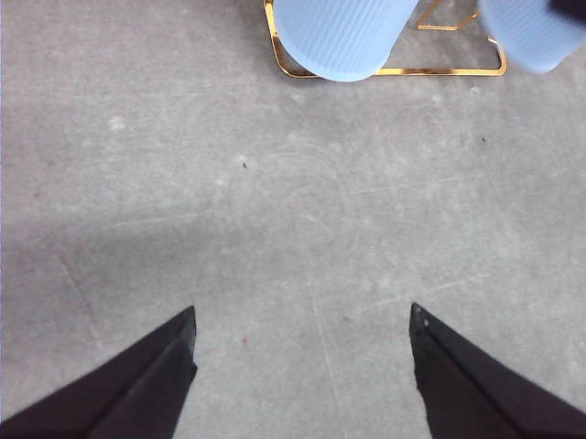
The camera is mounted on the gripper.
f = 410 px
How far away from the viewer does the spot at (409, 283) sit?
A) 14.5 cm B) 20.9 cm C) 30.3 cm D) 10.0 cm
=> C) 30.3 cm
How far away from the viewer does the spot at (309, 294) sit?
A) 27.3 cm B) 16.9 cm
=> A) 27.3 cm
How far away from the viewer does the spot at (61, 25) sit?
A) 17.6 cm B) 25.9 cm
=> B) 25.9 cm
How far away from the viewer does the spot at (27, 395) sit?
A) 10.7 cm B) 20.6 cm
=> B) 20.6 cm
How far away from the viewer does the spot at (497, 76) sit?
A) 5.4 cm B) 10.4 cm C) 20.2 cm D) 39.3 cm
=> D) 39.3 cm
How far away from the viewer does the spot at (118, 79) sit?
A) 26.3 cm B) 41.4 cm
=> A) 26.3 cm
